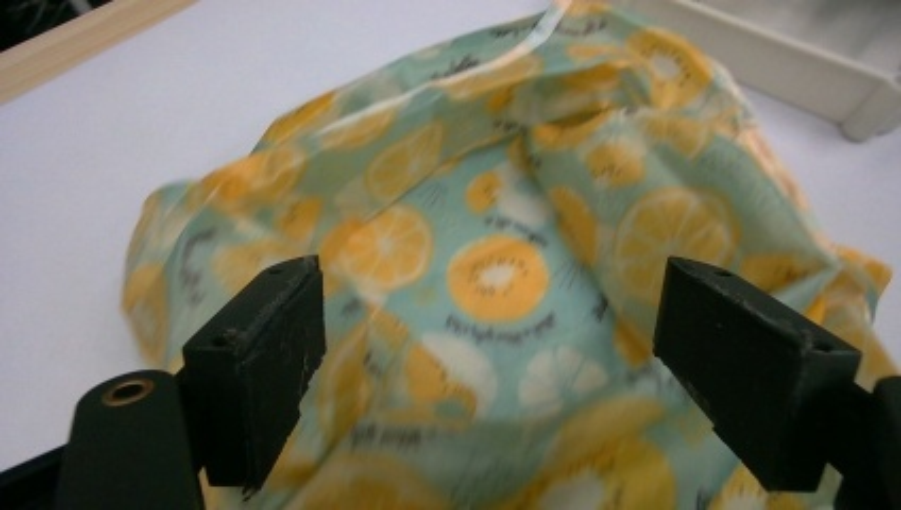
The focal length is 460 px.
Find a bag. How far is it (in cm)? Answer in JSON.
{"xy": [511, 287], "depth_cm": 21.9}
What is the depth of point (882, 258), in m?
0.228
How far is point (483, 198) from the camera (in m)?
0.243
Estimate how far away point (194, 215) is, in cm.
16.3
